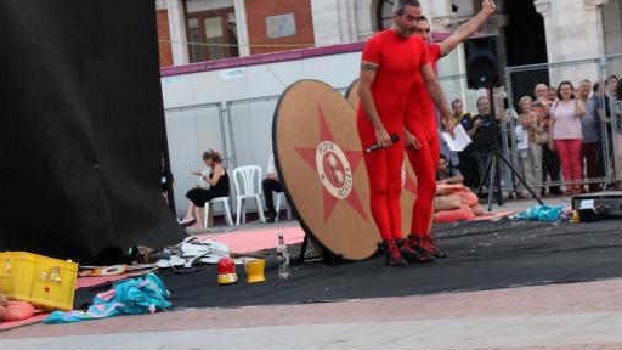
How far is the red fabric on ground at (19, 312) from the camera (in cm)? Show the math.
Endpoints: (5, 311), (36, 311)
Real size ≈ 25.9 cm
Size in pixels = 36 - 5 = 31 px
Focal length ≈ 1490 px
Depth = focal length × real size / size in pixels = 1490 × 25.9 / 31 = 1244.9 cm
